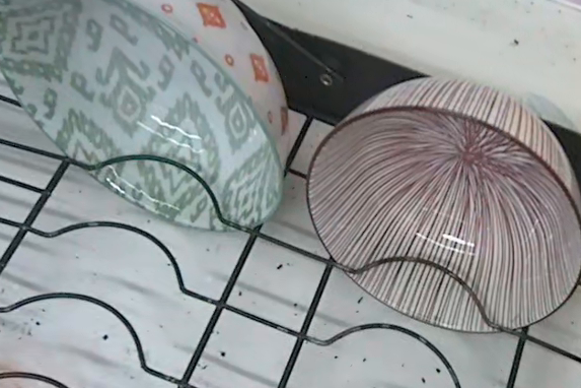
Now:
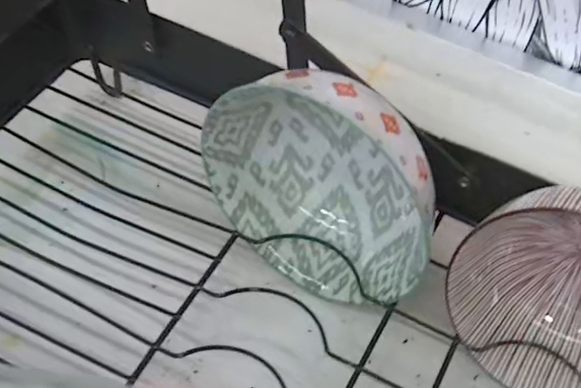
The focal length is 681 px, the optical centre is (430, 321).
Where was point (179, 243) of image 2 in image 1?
out of view
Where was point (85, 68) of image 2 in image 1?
out of view
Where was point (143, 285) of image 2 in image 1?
out of view
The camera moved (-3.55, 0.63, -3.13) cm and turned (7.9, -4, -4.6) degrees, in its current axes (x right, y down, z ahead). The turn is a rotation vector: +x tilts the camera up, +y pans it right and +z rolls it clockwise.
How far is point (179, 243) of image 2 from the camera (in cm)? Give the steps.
In image 1: out of view, so can't triangulate
Depth ≈ 35.6 cm
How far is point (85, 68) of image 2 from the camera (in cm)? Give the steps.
In image 1: out of view, so can't triangulate
Depth ≈ 42.1 cm
